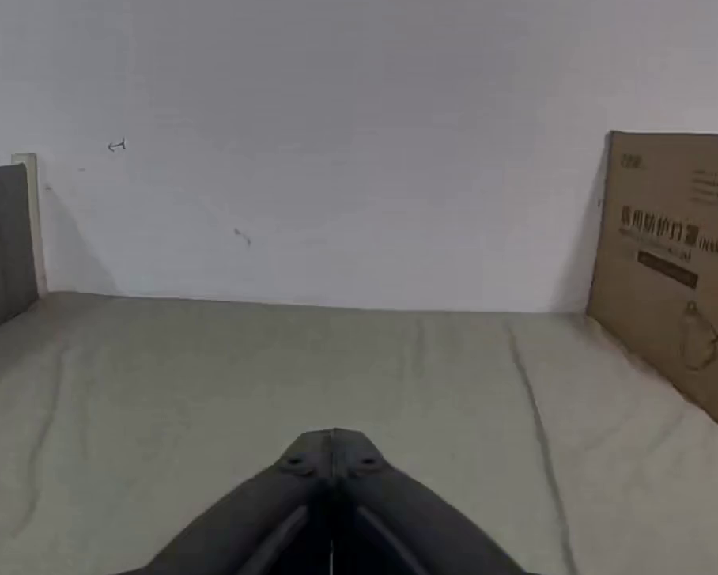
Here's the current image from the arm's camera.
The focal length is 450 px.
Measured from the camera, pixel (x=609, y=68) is 96cm away.
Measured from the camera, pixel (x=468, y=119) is 100cm away.
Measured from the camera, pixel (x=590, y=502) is 47cm away.
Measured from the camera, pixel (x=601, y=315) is 108cm away.
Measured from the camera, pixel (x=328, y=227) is 106cm away.
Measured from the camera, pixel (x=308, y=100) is 96cm away.
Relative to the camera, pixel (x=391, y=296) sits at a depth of 112cm.
